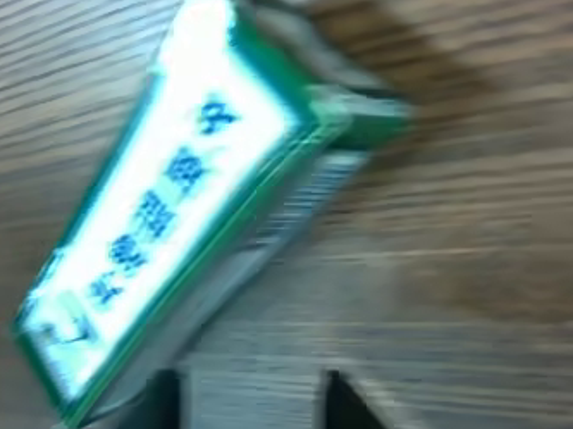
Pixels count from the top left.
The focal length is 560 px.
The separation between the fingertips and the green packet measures forty-seven millimetres.
